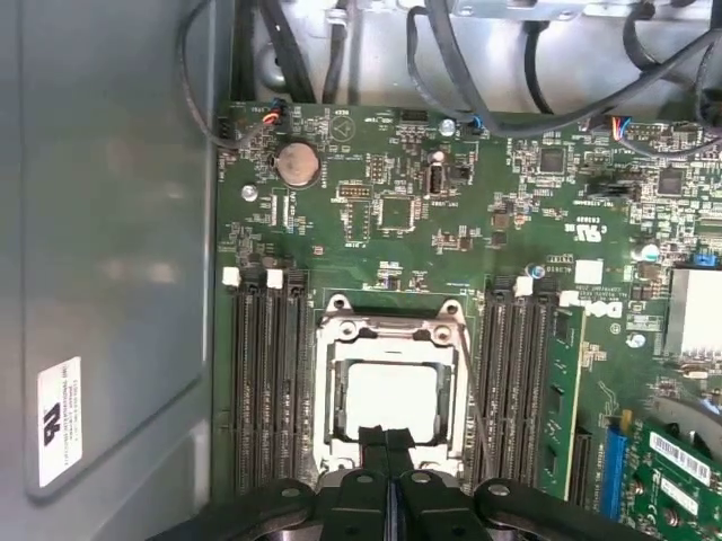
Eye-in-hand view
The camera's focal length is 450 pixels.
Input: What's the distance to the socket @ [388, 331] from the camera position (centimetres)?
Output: 22.2 cm.
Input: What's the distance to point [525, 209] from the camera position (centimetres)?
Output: 22.2 cm.
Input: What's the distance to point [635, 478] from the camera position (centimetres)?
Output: 20.8 cm.
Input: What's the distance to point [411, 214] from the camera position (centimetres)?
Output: 22.3 cm.
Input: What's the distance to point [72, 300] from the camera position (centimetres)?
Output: 12.2 cm.
